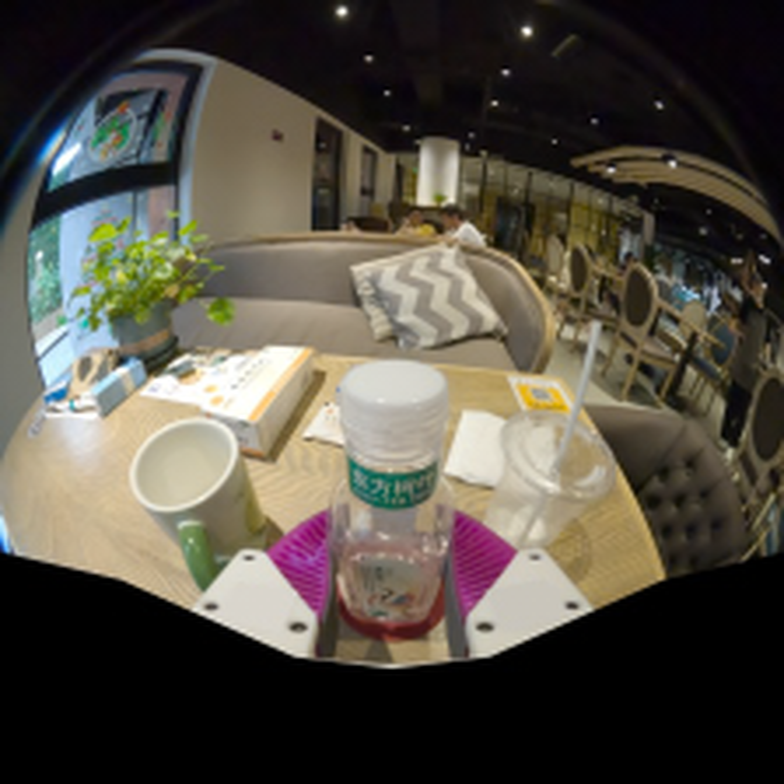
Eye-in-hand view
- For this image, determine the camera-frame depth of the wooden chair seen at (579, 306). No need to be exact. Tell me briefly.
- 2314 millimeters or so.
